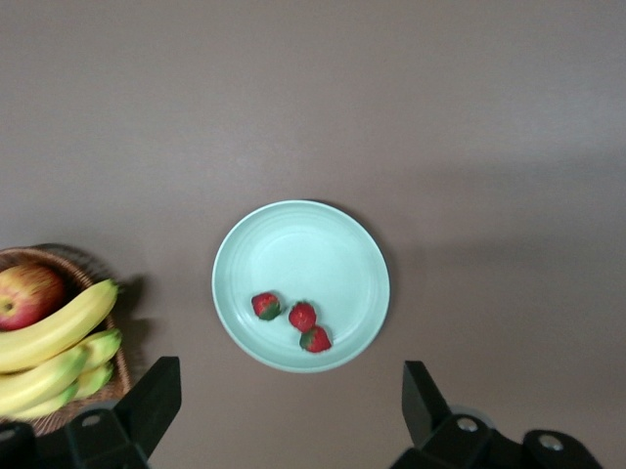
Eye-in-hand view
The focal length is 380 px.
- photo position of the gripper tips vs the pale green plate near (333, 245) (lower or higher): lower
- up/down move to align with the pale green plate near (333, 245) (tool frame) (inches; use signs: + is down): -1.2
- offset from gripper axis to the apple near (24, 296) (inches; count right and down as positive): -12.1, 0.9
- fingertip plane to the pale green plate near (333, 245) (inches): 10.5
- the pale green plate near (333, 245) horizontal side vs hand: right
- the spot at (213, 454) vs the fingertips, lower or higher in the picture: lower
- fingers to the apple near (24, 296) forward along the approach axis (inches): 9.5
